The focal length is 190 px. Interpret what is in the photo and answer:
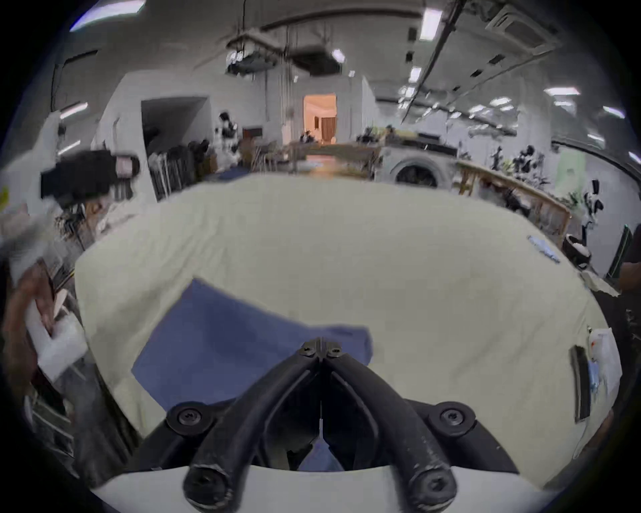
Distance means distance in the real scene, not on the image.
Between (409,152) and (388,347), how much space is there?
142.1cm

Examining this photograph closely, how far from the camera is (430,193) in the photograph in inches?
30.44

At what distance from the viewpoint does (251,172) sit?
43.44 inches

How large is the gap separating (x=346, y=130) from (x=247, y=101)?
3.200 metres

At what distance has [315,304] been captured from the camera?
248mm

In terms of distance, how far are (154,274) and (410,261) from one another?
1.655 ft

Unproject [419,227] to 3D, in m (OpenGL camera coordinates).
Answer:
(0.257, 0.074, -0.446)

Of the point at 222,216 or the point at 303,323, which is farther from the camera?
the point at 222,216

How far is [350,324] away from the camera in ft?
0.725

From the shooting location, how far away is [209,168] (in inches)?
154.55

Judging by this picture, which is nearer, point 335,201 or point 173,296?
point 173,296

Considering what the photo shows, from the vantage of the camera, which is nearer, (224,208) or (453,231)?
(453,231)

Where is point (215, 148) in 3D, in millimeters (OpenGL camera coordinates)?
(-2702, 2763, -3882)

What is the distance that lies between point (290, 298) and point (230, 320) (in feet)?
0.282

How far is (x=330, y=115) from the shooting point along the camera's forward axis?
511.5 centimetres

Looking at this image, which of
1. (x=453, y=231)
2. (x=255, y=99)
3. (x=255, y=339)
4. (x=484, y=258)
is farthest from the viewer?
(x=255, y=99)

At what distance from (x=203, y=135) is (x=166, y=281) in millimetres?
5478

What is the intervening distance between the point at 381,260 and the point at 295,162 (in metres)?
1.781

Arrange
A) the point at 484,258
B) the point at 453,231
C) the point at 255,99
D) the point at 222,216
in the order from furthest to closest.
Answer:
the point at 255,99, the point at 222,216, the point at 453,231, the point at 484,258

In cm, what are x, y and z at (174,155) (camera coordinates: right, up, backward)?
(-323.4, 223.4, -300.1)

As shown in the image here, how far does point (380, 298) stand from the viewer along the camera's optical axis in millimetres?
256

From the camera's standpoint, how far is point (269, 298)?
0.839 feet

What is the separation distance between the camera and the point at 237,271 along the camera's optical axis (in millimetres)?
303
